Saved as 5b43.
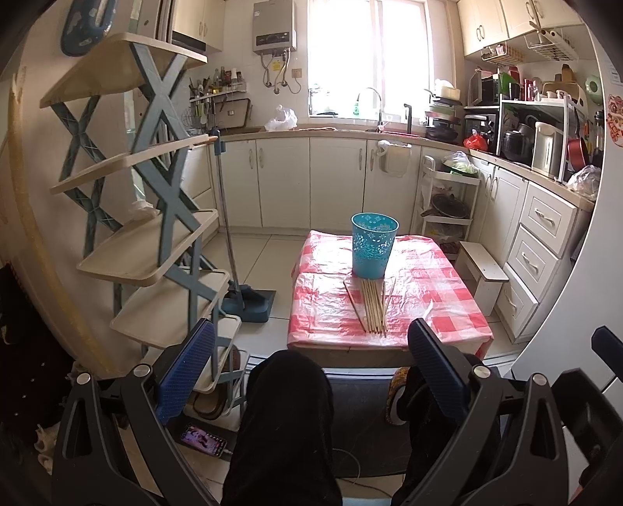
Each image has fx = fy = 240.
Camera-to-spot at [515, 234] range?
I'd estimate 85.7 centimeters.
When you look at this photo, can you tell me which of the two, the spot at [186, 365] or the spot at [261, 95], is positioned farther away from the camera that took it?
My answer is the spot at [261, 95].
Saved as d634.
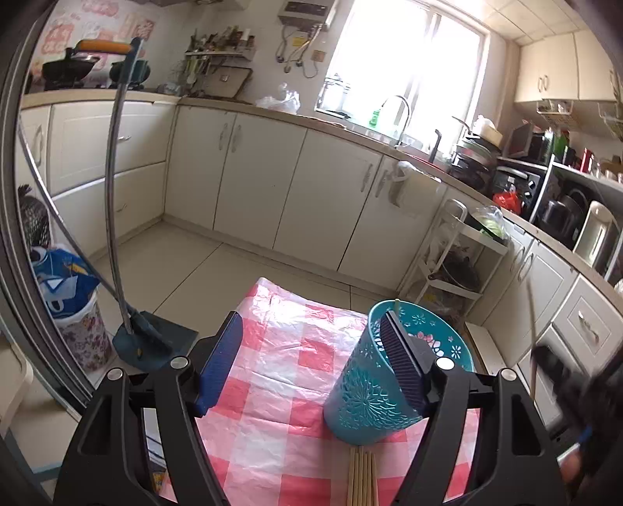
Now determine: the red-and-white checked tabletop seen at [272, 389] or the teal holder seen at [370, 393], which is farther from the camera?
The red-and-white checked tabletop lies farther out.
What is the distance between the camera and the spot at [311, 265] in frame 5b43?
It's roughly 53.5 centimeters from the lens.
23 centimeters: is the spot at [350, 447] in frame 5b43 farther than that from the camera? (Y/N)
Y
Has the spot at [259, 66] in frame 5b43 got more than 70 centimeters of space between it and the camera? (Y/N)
Y
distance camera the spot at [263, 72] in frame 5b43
It's 154.0 centimeters away.
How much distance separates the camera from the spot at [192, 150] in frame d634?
Close to 108.8 centimeters.
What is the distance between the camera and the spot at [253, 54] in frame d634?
121.8 centimeters.
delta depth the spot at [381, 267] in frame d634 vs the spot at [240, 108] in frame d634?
About 28.1 centimeters.
